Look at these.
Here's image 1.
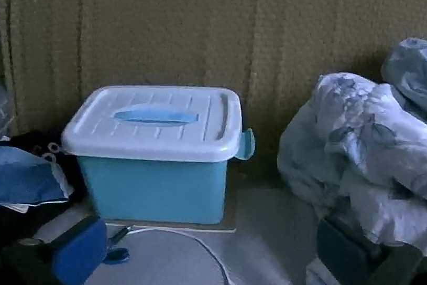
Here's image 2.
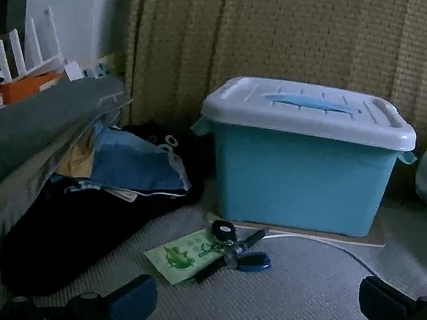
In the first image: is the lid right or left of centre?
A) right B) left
B)

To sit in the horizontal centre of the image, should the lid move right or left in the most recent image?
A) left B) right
A)

